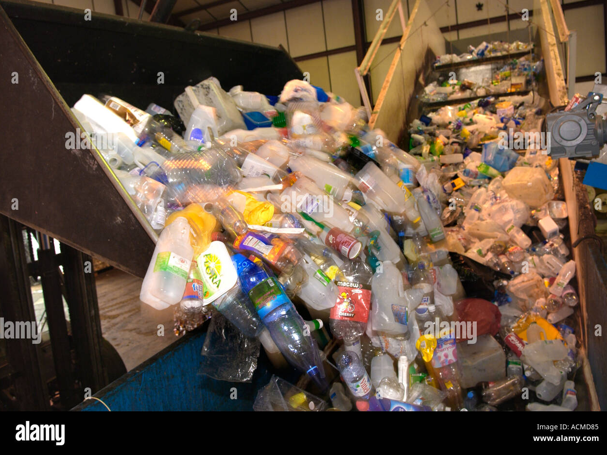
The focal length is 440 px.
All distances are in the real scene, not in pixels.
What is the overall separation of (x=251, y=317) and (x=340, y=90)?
992cm

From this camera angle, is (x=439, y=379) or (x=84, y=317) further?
(x=84, y=317)

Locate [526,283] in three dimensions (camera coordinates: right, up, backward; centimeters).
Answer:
(152, -38, -297)

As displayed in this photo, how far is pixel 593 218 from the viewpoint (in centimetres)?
271

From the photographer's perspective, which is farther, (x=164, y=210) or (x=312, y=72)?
(x=312, y=72)

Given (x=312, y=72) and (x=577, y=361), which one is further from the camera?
(x=312, y=72)

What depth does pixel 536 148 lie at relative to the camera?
3.87 metres

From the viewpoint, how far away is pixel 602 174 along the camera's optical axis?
2.19 metres

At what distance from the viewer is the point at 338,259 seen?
2161 millimetres

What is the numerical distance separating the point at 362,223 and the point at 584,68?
9.13m

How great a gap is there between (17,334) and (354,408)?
186 cm

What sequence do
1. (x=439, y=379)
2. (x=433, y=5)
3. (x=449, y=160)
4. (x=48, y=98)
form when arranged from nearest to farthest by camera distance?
(x=48, y=98), (x=439, y=379), (x=449, y=160), (x=433, y=5)

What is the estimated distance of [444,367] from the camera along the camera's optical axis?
225 centimetres

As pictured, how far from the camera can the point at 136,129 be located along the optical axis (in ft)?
8.69

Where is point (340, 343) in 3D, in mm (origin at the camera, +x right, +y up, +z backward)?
(193, -608, -2288)

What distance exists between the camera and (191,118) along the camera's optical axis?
2958mm

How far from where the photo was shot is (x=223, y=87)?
3550mm

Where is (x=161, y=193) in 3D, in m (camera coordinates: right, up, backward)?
(-0.69, 0.17, -2.14)

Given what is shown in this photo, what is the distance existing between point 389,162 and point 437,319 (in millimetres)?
1264

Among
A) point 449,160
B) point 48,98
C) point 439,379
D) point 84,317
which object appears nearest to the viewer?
point 48,98

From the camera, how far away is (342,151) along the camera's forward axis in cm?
289

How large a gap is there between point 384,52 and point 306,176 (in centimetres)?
322

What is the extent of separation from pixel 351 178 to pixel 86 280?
73.4 inches
